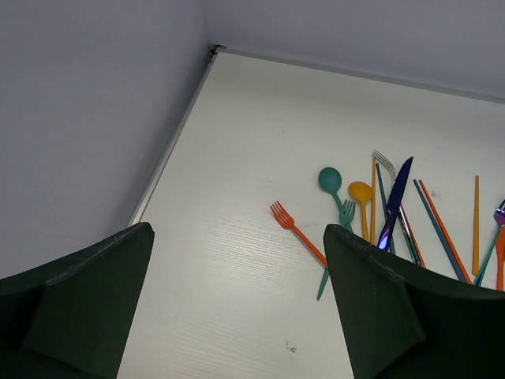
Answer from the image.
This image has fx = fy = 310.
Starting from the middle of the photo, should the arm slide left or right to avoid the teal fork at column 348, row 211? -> left
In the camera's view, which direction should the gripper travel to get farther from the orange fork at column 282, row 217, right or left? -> left
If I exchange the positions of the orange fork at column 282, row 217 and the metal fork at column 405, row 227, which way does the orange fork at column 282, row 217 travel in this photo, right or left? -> right
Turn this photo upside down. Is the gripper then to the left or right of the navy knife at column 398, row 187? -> right
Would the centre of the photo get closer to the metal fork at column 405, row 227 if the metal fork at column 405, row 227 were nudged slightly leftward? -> yes
